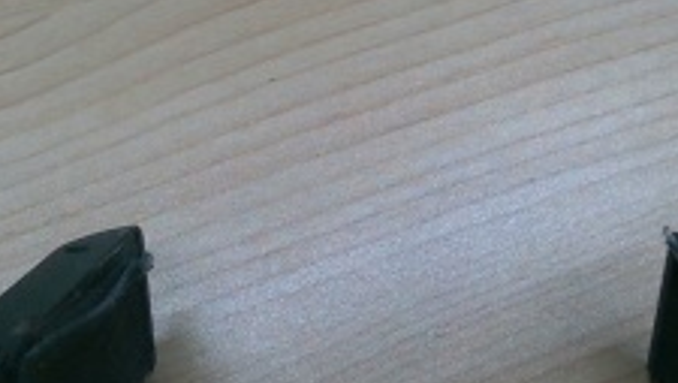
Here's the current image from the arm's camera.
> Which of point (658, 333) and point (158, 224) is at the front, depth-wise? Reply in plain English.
Should be point (658, 333).
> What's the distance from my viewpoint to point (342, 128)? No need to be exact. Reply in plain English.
Maybe 5 inches.
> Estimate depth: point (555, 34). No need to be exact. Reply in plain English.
Around 6 inches.
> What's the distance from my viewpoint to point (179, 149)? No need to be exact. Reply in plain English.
5 inches from the camera.
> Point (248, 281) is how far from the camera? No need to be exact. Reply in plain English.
Estimated at 4 inches.
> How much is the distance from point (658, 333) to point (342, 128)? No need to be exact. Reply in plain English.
Roughly 3 inches in a straight line.
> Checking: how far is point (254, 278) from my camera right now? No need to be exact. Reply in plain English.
Somewhere near 4 inches.
